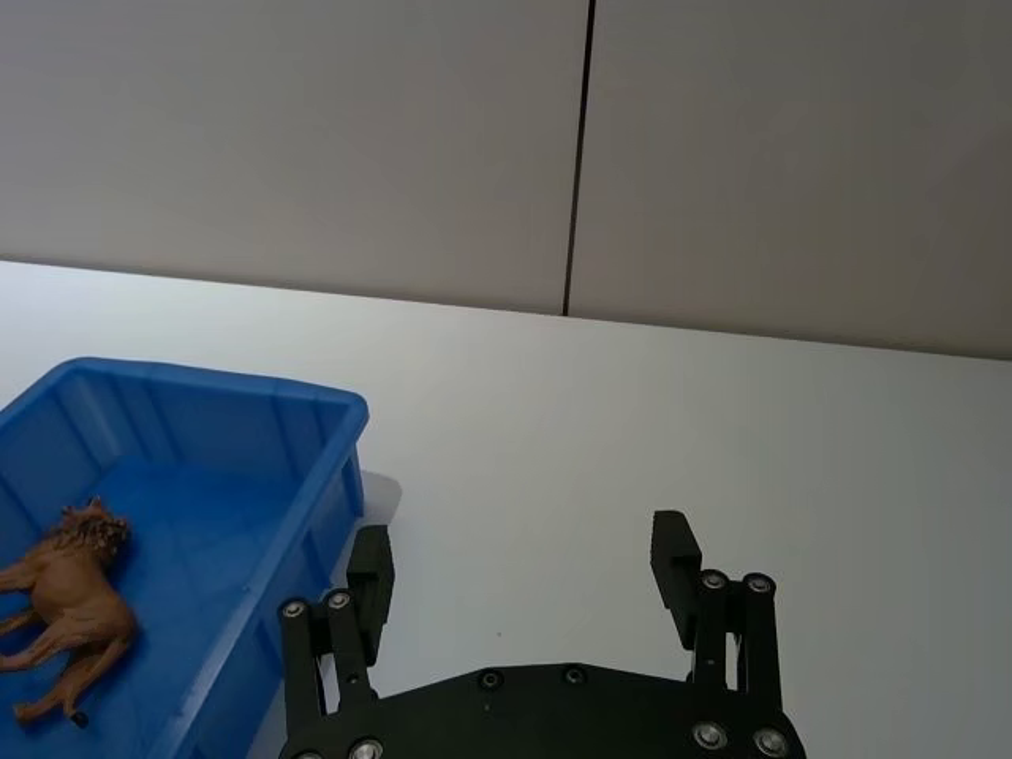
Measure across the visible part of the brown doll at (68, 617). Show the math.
Physical span ≈ 10.0 cm
Edge pixels: (68, 508), (68, 717)
Span in pixels = 717 − 508 = 209 px
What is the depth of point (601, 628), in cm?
30.3
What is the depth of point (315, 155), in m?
0.472
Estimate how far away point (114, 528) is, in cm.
31.1
